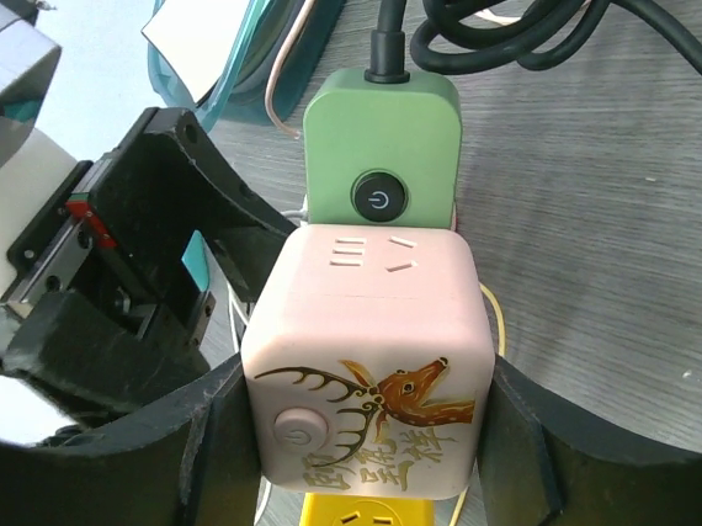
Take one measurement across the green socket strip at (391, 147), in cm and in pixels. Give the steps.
Physical size ≈ 4.5 cm
Edge pixels: (304, 145), (460, 150)
Size in the image = √((460 − 304)² + (150 − 145)²) = 156 px
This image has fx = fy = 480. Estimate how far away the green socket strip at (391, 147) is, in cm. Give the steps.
Distance = focal length × physical size ÷ size in the image = 480 × 4.5 ÷ 156 = 13.8 cm
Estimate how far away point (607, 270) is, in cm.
23.6
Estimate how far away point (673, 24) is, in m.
0.213
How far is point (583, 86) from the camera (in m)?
0.253
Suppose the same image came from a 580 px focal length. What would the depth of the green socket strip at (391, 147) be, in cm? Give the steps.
Distance = focal length × physical size ÷ size in the image = 580 × 4.5 ÷ 156 = 16.7 cm
